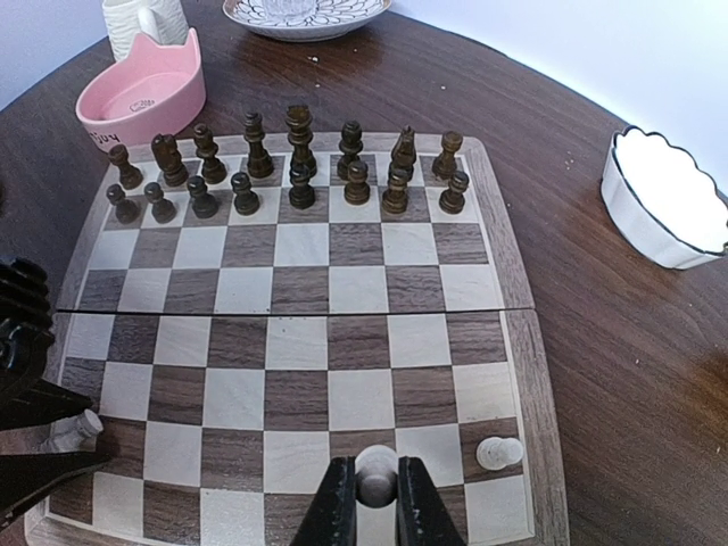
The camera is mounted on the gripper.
Distance of the surface at (114, 370) relative to the surface at (499, 346)? Reply in plain English. Answer: 20.6 cm or so.
Which of the surface at (613, 71) or the surface at (499, 346) is the shorter distance from the camera? Reply in plain English. Answer: The surface at (499, 346), by the look of it.
Need to know the nearer one: the surface at (270, 122) or the surface at (114, 370). Reply in plain English. Answer: It's the surface at (114, 370).
what is distance of the surface at (74, 509) to the camera
Reply in plain English. Answer: I'd estimate 13.0 cm.
How far is the surface at (327, 452) to the surface at (613, 71)? Reply in plain English. Answer: My estimate is 48.4 cm.
